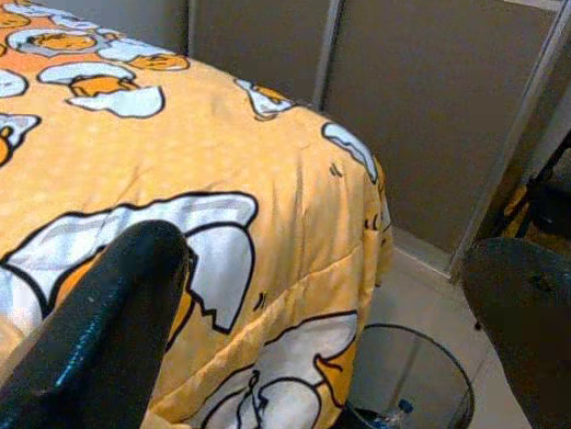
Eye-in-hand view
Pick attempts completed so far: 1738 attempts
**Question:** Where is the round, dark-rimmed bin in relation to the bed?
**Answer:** The bin is on the floor next to the bed.

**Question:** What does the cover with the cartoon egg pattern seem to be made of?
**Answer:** Soft quilted fabric

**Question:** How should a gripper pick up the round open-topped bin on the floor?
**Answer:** Pinch its rim gently and keep it upright

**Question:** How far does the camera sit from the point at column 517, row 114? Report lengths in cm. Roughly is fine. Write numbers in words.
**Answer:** one hundred twelve centimetres

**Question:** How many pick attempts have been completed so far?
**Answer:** 1738 attempts

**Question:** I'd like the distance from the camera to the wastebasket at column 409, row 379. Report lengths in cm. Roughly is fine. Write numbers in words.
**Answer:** eighty-six centimetres

